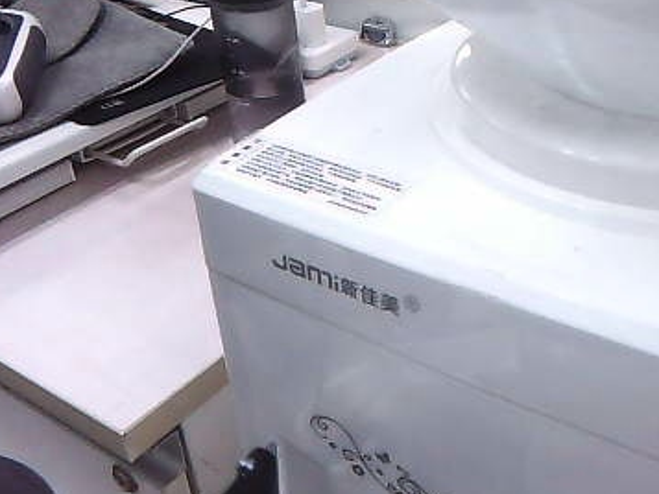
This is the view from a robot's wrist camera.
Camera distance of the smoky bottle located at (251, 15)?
The depth is 70.7 cm.

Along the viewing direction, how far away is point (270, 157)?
34.8 cm from the camera.

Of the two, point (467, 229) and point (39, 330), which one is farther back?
Point (39, 330) is farther.

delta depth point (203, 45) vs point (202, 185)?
Approximately 51.2 cm.

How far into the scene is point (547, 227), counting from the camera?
28.7 cm or so.

